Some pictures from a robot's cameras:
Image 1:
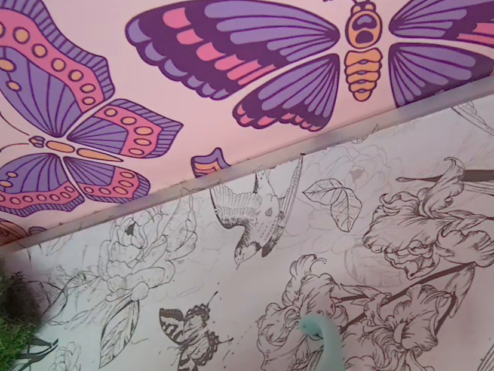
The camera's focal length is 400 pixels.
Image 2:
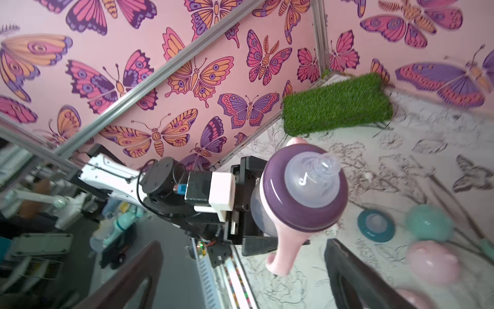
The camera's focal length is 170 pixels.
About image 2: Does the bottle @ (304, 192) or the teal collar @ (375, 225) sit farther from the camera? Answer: The teal collar
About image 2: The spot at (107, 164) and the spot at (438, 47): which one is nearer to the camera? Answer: The spot at (107, 164)
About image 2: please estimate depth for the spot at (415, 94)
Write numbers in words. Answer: Twenty-two inches
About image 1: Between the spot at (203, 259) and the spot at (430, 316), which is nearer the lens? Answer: The spot at (430, 316)
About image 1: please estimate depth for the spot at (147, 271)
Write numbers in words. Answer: Eighteen inches
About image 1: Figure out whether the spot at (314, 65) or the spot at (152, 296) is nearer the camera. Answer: The spot at (314, 65)
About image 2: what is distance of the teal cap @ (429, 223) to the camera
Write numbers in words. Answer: Thirteen inches
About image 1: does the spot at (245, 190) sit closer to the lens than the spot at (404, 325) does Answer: No
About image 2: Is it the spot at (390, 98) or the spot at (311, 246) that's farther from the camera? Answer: The spot at (390, 98)
